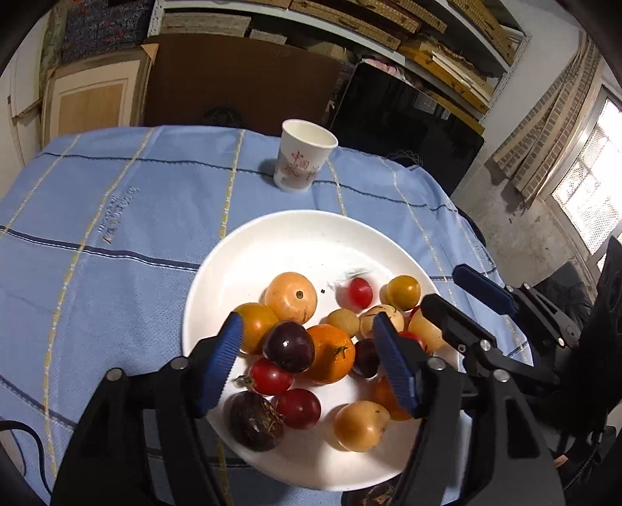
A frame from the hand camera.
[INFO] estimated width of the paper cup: 5.9 centimeters
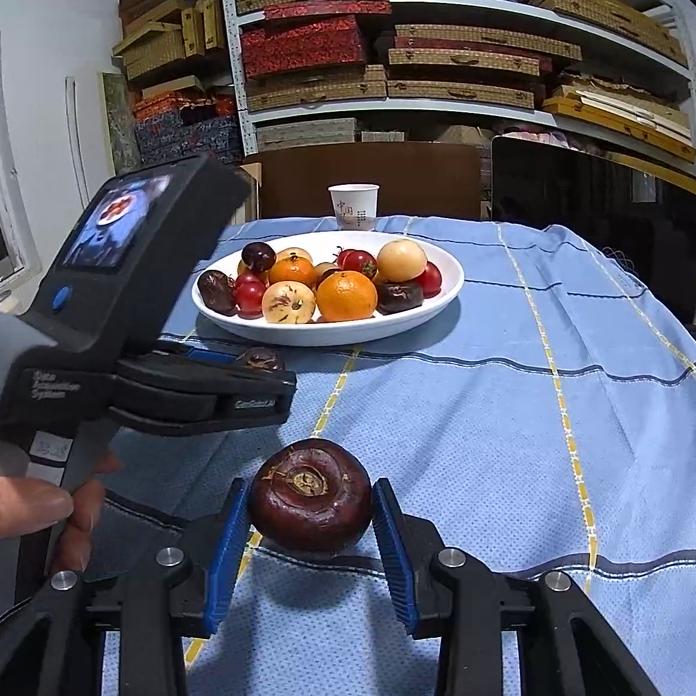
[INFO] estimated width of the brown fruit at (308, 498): 4.0 centimeters
